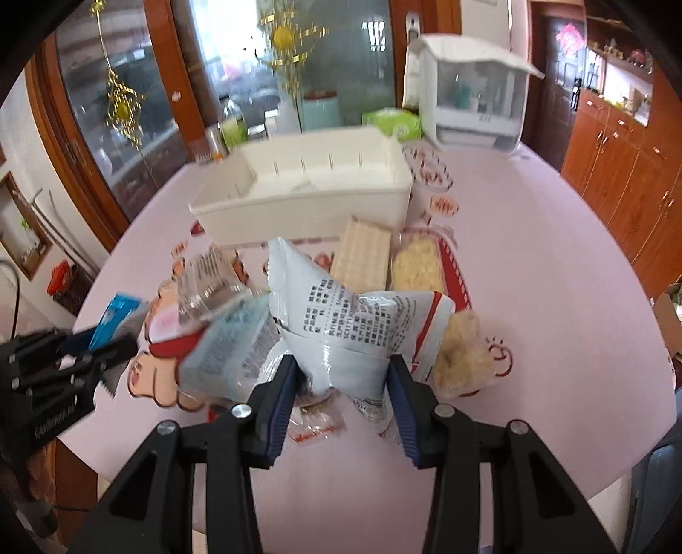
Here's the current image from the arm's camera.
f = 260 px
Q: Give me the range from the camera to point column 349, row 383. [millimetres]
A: Maybe 104 millimetres.
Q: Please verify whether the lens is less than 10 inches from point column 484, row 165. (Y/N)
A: N
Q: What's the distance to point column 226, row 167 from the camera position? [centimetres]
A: Estimated at 40.9 centimetres.
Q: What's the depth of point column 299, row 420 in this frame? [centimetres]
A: About 22.2 centimetres from the camera.
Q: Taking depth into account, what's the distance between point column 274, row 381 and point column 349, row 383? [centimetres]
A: Best guess: 3.1 centimetres.
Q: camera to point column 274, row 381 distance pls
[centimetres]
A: It's roughly 9.0 centimetres from the lens.
